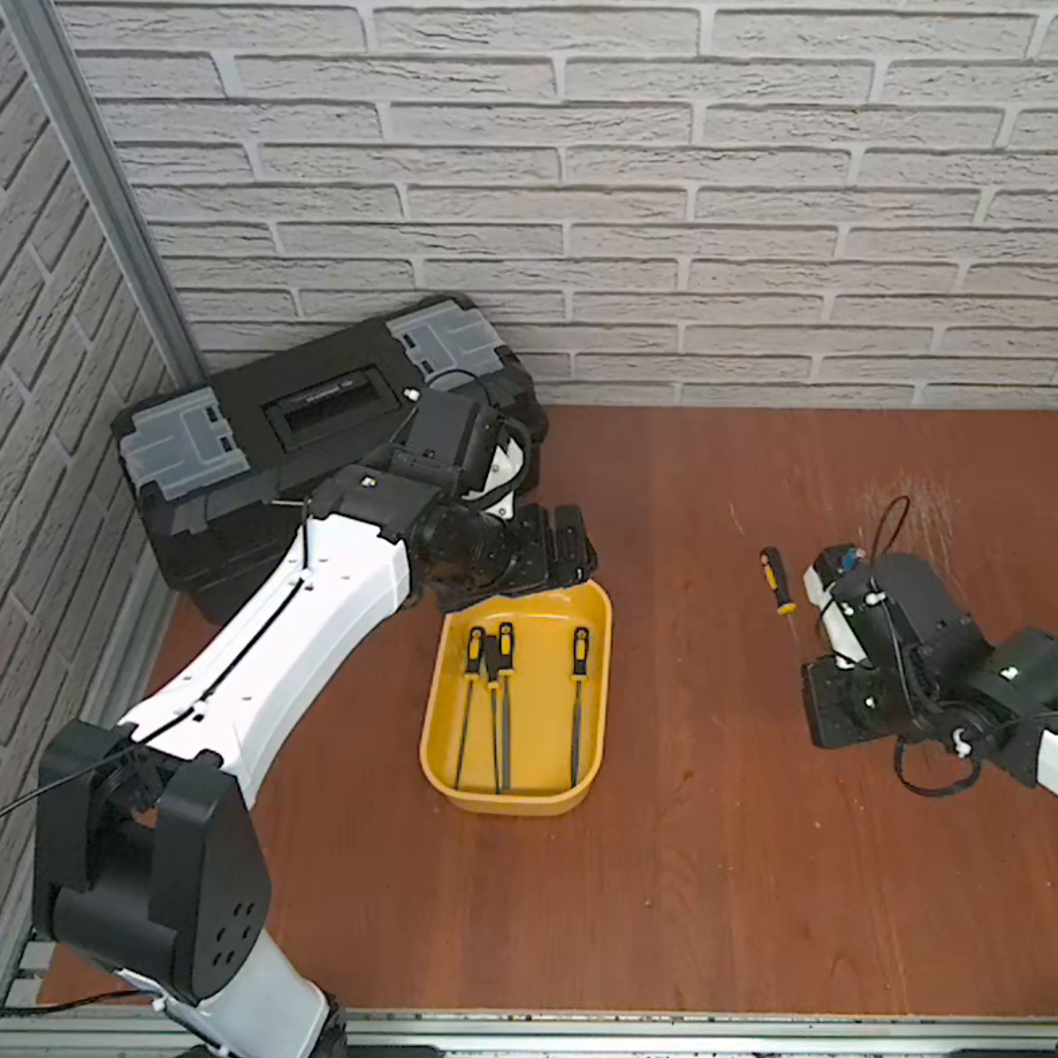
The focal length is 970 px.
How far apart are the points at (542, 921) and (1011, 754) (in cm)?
46.2
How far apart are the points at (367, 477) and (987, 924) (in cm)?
65.4
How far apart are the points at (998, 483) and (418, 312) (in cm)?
70.7
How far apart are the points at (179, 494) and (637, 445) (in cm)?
52.9
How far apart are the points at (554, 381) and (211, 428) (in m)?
0.431
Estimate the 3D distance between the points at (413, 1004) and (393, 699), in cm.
28.4
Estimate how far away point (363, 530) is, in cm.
58.3
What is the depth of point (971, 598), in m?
1.062
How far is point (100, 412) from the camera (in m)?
1.019
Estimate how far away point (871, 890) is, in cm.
86.2
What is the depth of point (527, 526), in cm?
76.6
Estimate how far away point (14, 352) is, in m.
0.878
